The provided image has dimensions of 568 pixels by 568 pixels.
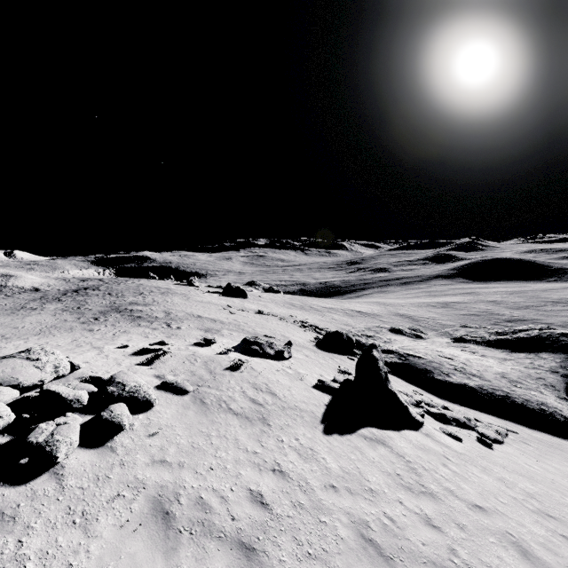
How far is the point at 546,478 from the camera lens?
10.9 metres

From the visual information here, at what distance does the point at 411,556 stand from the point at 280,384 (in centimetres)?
720

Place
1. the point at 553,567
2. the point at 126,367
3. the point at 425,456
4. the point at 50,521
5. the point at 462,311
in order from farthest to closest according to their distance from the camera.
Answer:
the point at 462,311, the point at 126,367, the point at 425,456, the point at 553,567, the point at 50,521

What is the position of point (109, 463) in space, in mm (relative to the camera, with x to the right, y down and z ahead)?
(-3936, 4056, 6410)

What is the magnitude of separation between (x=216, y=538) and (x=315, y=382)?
9144mm

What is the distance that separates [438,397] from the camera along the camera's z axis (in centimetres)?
2027

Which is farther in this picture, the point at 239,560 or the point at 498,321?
the point at 498,321

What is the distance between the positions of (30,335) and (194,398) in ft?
58.7

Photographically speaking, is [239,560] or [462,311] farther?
[462,311]

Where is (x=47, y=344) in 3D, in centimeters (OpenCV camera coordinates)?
(-1369, 352, 1644)

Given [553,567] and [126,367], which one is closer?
[553,567]

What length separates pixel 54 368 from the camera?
28.5 feet

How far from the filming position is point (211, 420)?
28.8ft

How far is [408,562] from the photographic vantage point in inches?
230

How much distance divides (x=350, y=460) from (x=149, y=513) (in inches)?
220

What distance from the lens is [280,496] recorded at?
21.8ft

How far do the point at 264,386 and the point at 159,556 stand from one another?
718 cm

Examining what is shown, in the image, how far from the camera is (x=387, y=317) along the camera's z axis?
55969 mm

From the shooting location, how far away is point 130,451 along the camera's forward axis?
6652mm

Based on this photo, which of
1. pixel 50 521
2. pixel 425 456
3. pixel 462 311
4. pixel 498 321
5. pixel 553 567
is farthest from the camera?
pixel 462 311

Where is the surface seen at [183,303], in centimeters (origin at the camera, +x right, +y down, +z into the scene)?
(-1342, 254, 3784)

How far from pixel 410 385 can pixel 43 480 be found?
70.7 ft

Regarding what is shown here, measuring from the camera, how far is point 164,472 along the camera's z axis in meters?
6.50
